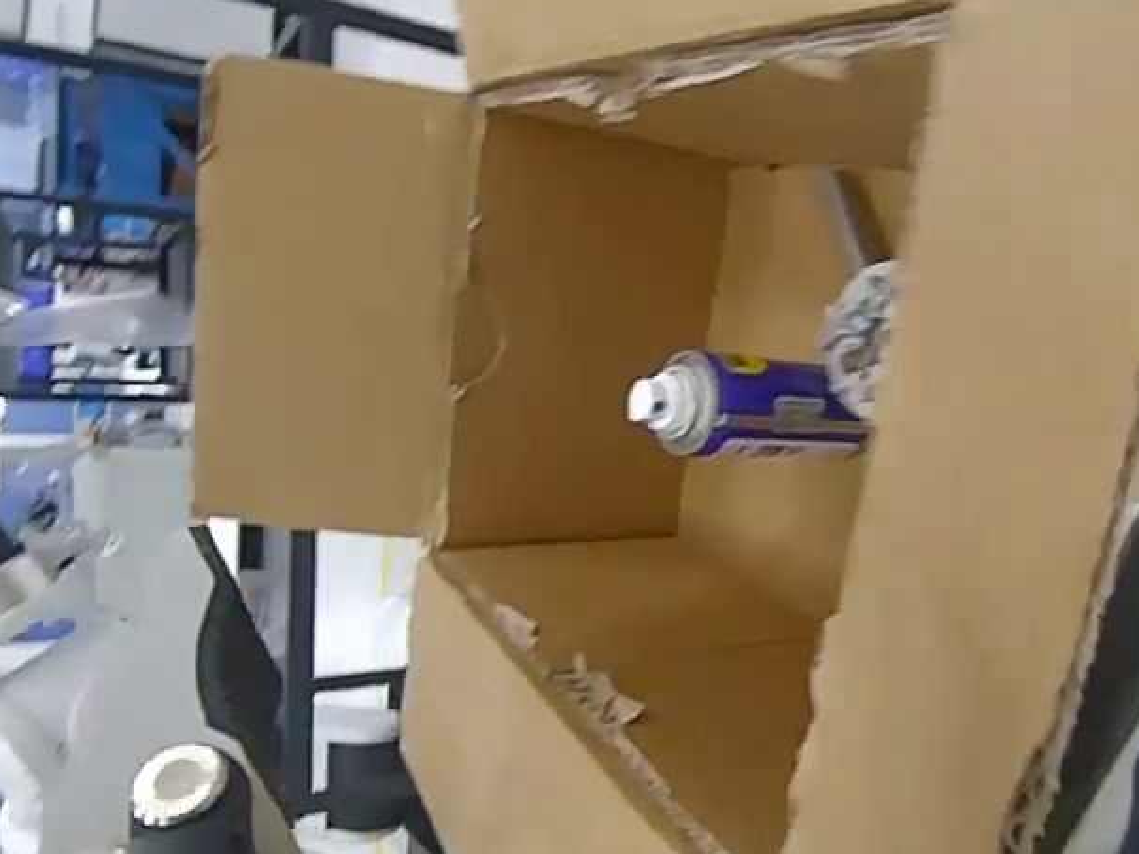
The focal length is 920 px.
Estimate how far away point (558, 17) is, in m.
0.326
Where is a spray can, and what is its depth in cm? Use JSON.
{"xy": [709, 405], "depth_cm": 36.6}
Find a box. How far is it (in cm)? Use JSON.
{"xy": [716, 717], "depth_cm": 35.4}
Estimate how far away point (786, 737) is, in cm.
34.6
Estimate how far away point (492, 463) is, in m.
0.485
